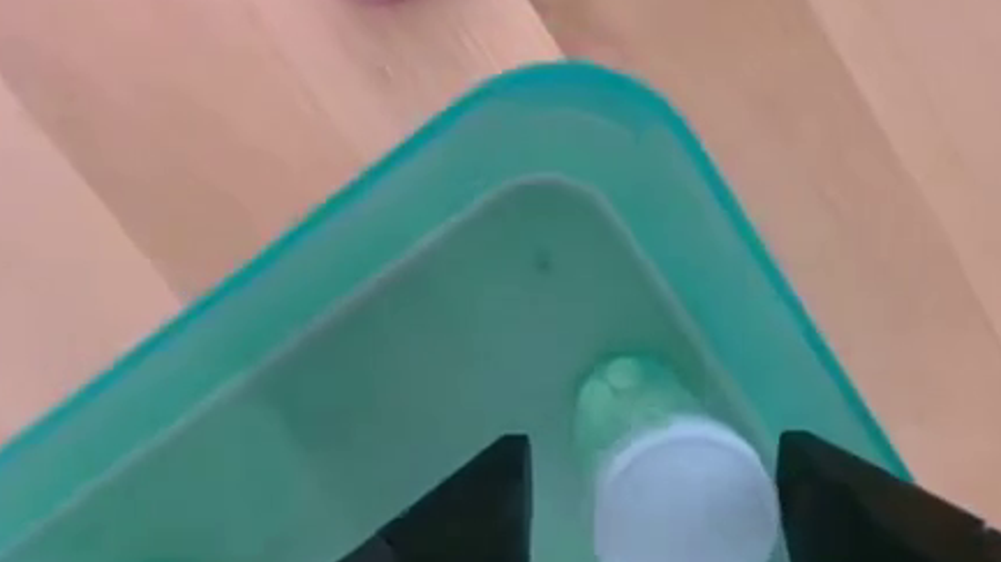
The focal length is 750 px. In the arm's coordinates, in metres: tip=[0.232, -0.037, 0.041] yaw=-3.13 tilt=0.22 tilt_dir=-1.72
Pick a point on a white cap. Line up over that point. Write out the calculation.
White cap: at (683, 484)
Where the gripper would land: (664, 469)
Gap right in the image ≈ 0.001 m
Gap up in the image ≈ 0.002 m
Image right, in the arm's axes = (cos(yaw), sin(yaw)) = (cos(-3.13), sin(-3.13)) = (-1.000, -0.012)
Image up, in the arm's axes = (-sin(yaw), cos(yaw)) = (0.012, -1.000)
Move = gap right · image right + gap up · image up = 0.001 · (-1.000, -0.012) + 0.002 · (0.012, -1.000) = (-0.001, -0.002) m
New position = tip + move = (0.232, -0.037) + (-0.001, -0.002) = (0.231, -0.039) m
Length of the move = √((-0.001)² + (-0.002)²) = 0.002 m
Lined up before moving (within 0.02 m)? 0.002 < 0.02, so yes
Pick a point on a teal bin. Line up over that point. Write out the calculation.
Teal bin: at (535, 253)
Where the gripper would land: (664, 469)
Gap right in the image ≈ -0.022 m
Gap up in the image ≈ 0.030 m
Image right, in the arm's axes = (cos(yaw), sin(yaw)) = (cos(-3.13), sin(-3.13)) = (-1.000, -0.012)
Image up, in the arm's axes = (-sin(yaw), cos(yaw)) = (0.012, -1.000)
Move = gap right · image right + gap up · image up = -0.022 · (-1.000, -0.012) + 0.030 · (0.012, -1.000) = (0.022, -0.030) m
New position = tip + move = (0.232, -0.037) + (0.022, -0.030) = (0.254, -0.067) m
Length of the move = √(0.022² + (-0.030)²) = 0.037 m
Lined up before moving (within 0.02 m)? 0.037 ≥ 0.02, so no
